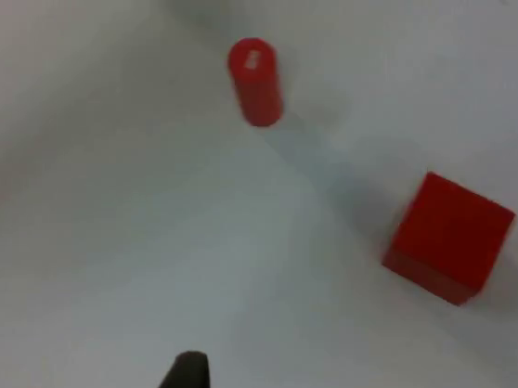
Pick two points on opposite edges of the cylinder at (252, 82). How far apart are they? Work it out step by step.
Real size ≈ 2.8 cm
Edge pixels: (233, 85), (279, 79)
Apparent size = √((279 - 233)² + (85 - 79)²) = 46 px
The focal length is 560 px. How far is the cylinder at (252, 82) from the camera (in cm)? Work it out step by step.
Distance from the camera = focal length × real size / apparent size = 560 × 2.8 / 46 = 34.1 cm
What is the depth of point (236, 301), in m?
0.354
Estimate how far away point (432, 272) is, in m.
0.302
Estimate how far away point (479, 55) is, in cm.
38.8
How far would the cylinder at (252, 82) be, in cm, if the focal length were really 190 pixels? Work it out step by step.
Distance from the camera = focal length × real size / apparent size = 190 × 2.8 / 46 = 11.6 cm
